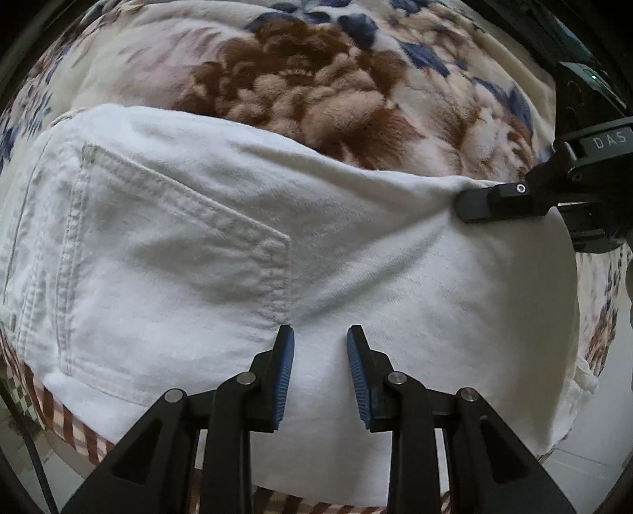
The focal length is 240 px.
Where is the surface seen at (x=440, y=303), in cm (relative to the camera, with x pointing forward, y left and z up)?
(15.2, -8.3, -2.5)

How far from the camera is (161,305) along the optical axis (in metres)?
0.12

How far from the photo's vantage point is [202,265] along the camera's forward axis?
4.85 inches

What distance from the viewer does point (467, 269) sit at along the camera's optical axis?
0.15 meters

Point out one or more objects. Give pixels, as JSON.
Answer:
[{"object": "back pocket", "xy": [178, 237]}, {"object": "brown checked cloth", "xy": [59, 415]}, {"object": "fluffy flower blanket", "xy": [317, 91]}, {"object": "white pants", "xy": [222, 253]}]

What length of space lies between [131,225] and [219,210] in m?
0.06

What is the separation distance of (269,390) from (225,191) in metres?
0.10

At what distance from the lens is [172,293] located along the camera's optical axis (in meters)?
0.12

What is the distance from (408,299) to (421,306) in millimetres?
12

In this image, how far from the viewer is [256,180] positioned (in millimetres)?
122

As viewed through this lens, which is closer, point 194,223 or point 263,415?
point 263,415

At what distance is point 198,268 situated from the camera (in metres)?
0.12

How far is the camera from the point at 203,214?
119mm

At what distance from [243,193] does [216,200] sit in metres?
0.01

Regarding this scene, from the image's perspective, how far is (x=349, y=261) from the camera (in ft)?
0.46

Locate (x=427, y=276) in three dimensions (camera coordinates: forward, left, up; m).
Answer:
(0.150, -0.072, -0.006)
